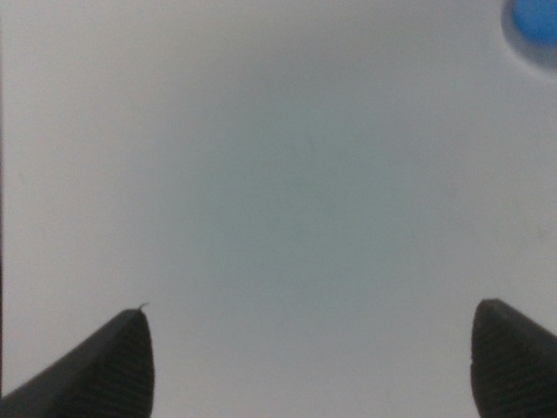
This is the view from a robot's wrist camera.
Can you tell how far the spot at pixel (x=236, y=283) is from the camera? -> Maybe 36.6 cm.
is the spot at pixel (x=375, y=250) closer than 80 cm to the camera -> Yes.
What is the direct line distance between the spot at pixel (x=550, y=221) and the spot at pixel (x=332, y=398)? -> Around 18.2 cm.
